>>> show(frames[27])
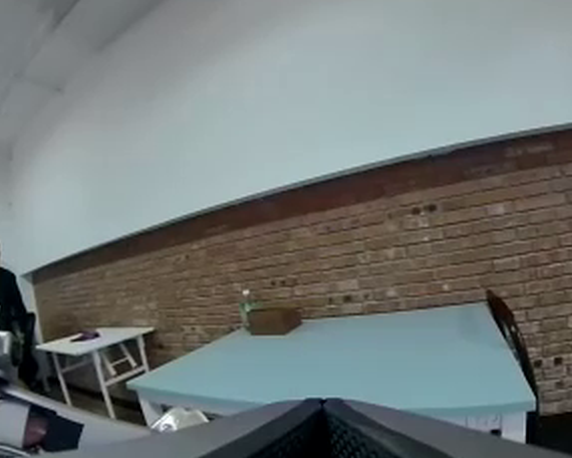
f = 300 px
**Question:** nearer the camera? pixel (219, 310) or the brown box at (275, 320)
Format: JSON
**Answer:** {"estimate": "brown box at (275, 320)"}

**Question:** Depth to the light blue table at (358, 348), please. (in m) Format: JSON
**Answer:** {"estimate_m": 0.91}

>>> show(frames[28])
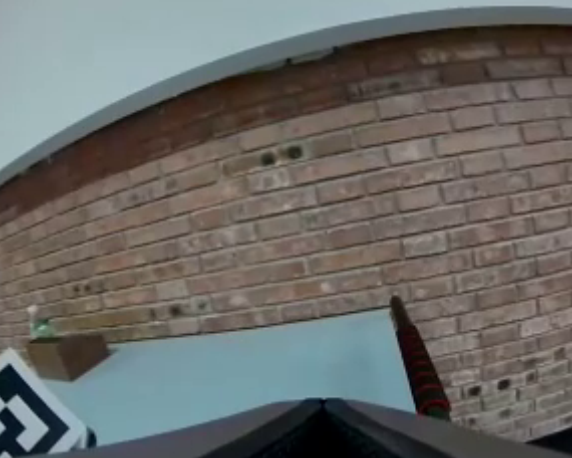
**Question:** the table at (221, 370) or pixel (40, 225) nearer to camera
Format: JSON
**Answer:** {"estimate": "table at (221, 370)"}

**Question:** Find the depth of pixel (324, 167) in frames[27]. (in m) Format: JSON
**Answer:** {"estimate_m": 1.29}

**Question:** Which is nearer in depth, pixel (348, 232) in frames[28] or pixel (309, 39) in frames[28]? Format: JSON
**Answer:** {"estimate": "pixel (309, 39) in frames[28]"}

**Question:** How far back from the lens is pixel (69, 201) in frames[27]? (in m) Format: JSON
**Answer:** {"estimate_m": 2.45}

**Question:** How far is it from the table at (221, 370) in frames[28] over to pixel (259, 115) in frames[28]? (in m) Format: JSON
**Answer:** {"estimate_m": 0.61}

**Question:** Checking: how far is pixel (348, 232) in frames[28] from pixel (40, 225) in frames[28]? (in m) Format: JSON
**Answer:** {"estimate_m": 1.06}

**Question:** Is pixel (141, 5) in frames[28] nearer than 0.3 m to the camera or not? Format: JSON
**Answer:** {"estimate": false}

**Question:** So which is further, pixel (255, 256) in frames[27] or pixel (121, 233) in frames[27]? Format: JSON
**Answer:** {"estimate": "pixel (121, 233) in frames[27]"}

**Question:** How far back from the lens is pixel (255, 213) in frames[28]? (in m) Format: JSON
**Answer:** {"estimate_m": 0.78}

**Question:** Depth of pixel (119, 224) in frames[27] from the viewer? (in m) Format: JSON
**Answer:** {"estimate_m": 2.03}

